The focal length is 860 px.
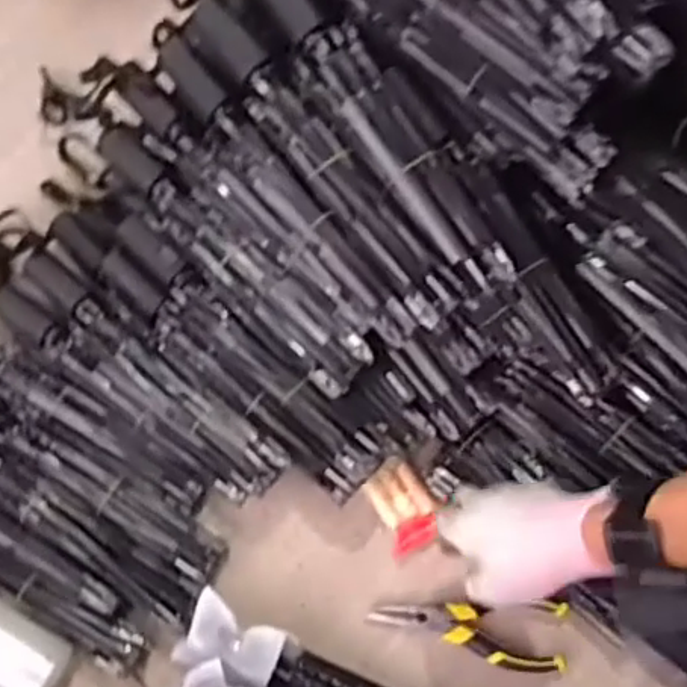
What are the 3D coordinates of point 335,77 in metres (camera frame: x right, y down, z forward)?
(-0.007, -0.175, 0.622)

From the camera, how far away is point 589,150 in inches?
24.15

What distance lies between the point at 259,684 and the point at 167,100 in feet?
1.478

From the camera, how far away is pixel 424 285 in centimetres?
62.0

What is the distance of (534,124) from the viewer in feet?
2.056

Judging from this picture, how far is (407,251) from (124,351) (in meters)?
0.240

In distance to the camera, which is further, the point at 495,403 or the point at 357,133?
the point at 495,403

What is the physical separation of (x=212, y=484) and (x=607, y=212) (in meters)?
0.365

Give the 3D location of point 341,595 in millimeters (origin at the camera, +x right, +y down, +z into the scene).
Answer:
(-2, 206, 680)

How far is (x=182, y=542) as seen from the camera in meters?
0.663

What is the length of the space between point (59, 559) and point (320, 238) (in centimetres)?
32.0

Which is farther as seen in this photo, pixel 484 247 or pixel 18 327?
pixel 18 327

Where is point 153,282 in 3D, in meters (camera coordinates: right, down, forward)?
(-0.153, -0.046, 0.699)

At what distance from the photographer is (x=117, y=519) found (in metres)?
0.673

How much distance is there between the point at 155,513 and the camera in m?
0.675

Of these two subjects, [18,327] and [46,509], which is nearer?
[46,509]

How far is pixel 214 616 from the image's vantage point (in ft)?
2.086

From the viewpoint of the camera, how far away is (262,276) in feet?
2.212

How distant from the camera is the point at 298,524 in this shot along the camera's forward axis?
2.292 feet

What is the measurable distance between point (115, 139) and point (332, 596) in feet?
1.322

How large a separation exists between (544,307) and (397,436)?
0.145 meters
